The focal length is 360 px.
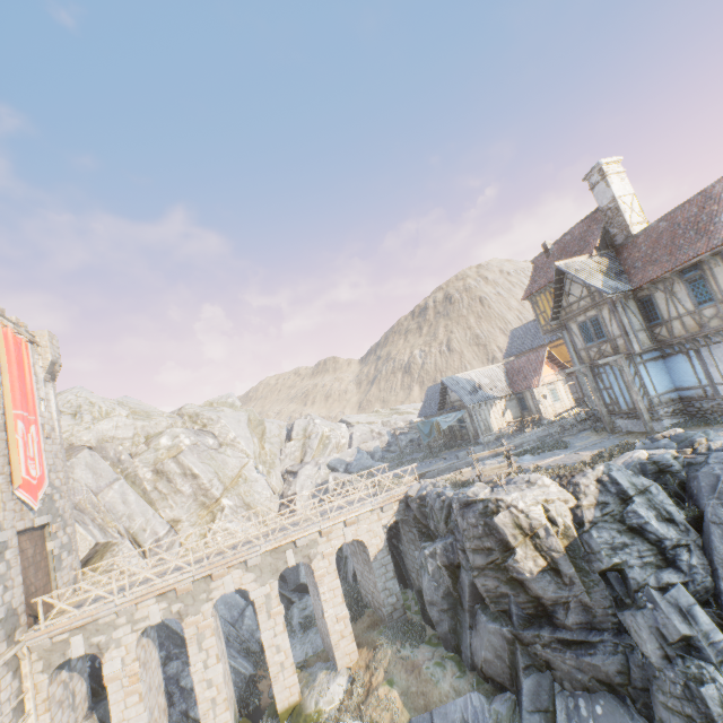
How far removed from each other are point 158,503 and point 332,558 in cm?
1867

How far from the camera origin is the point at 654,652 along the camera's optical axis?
401 inches

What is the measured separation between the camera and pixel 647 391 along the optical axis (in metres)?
18.0

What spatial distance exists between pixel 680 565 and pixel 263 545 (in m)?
16.0

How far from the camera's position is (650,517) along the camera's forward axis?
1165 centimetres

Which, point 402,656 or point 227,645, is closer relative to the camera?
point 402,656

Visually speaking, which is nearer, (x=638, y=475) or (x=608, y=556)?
(x=608, y=556)

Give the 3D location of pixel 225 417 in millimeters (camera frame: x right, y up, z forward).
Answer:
(-14851, -6100, 39438)

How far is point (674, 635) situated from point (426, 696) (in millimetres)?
9560

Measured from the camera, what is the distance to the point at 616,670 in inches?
432

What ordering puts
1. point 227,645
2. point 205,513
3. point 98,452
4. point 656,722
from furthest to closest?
1. point 205,513
2. point 98,452
3. point 227,645
4. point 656,722

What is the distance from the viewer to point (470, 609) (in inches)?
592

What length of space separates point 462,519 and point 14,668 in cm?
1784

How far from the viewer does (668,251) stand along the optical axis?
16.6m

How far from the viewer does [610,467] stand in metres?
13.3

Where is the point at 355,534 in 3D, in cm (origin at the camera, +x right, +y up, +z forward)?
(-33, -926, 1931)

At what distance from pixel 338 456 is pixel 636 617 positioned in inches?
1183

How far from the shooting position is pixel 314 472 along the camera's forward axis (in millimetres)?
36812

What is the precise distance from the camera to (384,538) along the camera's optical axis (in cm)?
1978

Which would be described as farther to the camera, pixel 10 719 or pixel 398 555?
pixel 398 555

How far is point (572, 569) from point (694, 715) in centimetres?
386

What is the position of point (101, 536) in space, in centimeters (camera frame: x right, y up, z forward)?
(-1642, -1101, 2280)

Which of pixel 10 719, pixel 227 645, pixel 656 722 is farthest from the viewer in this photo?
pixel 227 645
